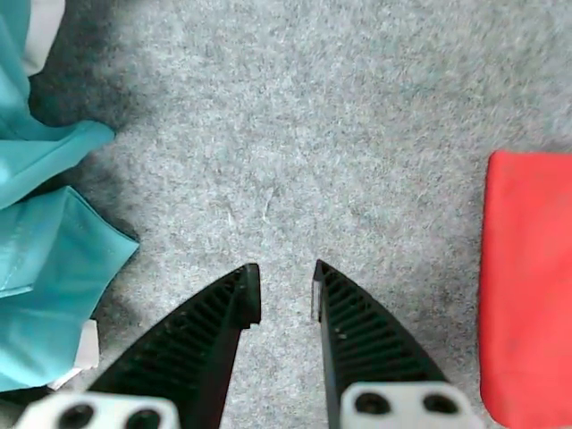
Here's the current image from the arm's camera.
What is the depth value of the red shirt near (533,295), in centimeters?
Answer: 21.6
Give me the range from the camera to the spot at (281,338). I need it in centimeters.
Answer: 23.5
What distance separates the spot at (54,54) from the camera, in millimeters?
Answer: 194
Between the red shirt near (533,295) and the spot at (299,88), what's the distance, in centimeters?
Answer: 16.3
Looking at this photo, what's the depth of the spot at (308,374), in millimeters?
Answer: 242
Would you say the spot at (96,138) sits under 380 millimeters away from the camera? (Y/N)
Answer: Y.
